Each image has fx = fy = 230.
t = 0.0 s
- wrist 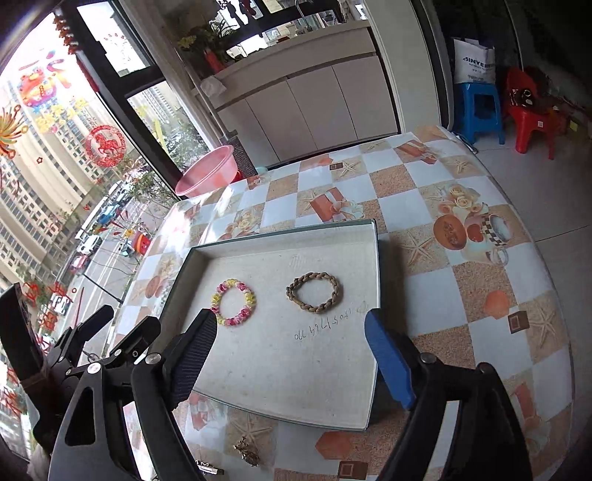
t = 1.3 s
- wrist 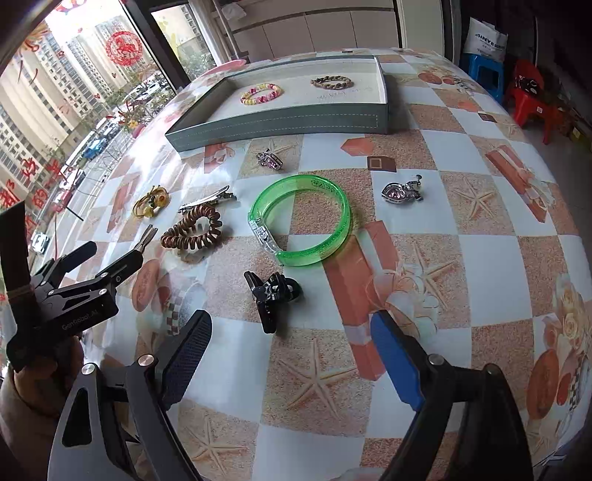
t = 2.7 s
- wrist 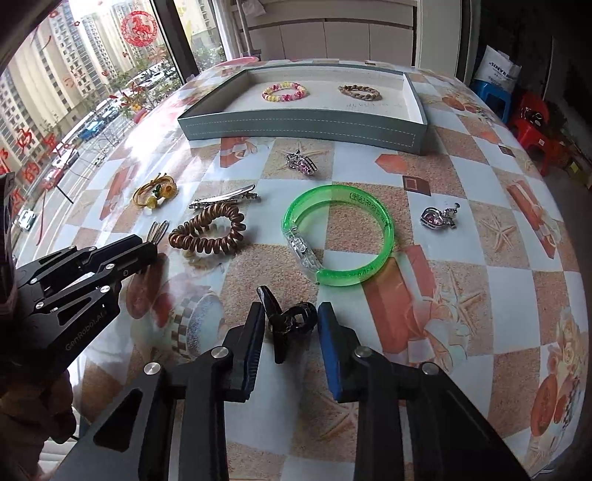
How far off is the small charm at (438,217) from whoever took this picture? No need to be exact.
It's about 143 millimetres away.
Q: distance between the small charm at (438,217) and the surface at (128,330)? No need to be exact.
roughly 256 millimetres
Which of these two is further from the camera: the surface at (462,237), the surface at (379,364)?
The surface at (462,237) is deeper.
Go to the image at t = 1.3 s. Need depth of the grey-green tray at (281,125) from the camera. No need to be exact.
217 millimetres from the camera.
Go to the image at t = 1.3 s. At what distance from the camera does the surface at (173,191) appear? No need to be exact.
About 239 millimetres.
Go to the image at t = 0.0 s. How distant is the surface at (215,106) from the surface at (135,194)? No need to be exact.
Looks like 761 millimetres.
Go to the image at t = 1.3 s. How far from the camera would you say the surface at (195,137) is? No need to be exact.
I'd estimate 254 millimetres.
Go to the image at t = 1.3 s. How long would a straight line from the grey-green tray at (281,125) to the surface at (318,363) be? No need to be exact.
roughly 224 millimetres
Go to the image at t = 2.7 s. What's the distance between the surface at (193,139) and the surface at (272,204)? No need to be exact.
Looks like 178 millimetres.
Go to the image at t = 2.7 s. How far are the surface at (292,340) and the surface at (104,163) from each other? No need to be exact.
About 427 millimetres, straight-line.
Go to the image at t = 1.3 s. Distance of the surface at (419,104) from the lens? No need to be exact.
Depth: 209 millimetres.
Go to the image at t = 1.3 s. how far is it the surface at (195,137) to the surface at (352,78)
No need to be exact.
255 millimetres
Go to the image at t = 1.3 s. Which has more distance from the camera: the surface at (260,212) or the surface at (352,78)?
The surface at (352,78), it's more distant.
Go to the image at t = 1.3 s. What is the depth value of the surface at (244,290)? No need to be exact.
156 millimetres, roughly.
